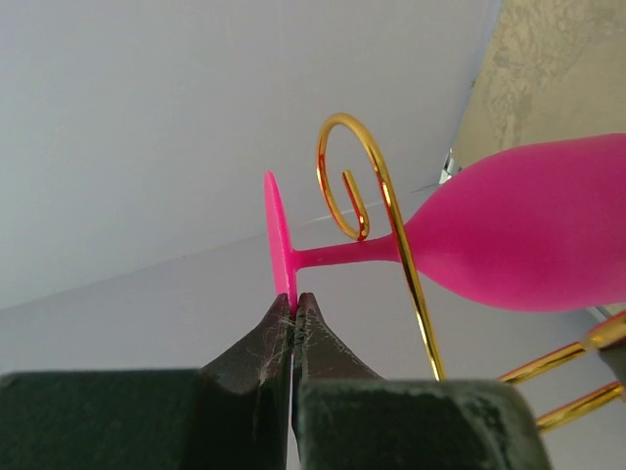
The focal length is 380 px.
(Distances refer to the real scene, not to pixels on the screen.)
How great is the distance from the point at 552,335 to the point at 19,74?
57.1 centimetres

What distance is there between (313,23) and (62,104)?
0.235 metres

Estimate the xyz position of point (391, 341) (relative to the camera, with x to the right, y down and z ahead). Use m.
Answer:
(0.084, 0.116, 0.430)

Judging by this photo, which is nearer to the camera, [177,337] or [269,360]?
[269,360]

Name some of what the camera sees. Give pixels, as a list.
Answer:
- pink wine glass (528, 236)
- wine glass rack (377, 187)

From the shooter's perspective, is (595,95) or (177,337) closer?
(595,95)

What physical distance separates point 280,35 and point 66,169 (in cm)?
24.0

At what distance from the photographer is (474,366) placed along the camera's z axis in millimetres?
410

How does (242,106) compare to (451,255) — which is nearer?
(451,255)

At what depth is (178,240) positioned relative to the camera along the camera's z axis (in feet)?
1.560

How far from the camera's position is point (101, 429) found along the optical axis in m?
0.030

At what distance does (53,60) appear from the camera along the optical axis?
0.981ft

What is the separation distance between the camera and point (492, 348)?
0.422 m

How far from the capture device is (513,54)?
1.316ft

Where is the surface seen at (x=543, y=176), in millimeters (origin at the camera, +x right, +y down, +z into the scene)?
(86, -23, 144)

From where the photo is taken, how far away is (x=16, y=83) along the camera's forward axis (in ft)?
0.984

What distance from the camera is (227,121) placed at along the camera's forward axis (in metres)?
0.393

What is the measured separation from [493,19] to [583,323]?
0.354m
